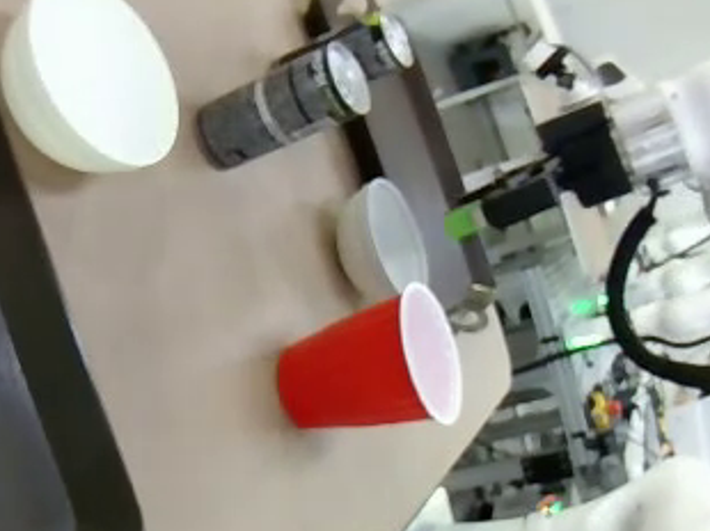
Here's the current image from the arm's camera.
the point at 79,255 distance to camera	42.5 cm
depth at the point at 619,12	438.2 cm
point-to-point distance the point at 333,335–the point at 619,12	436.5 cm
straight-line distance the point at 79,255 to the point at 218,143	17.6 cm
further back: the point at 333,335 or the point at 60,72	The point at 333,335
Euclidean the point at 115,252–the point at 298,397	17.7 cm
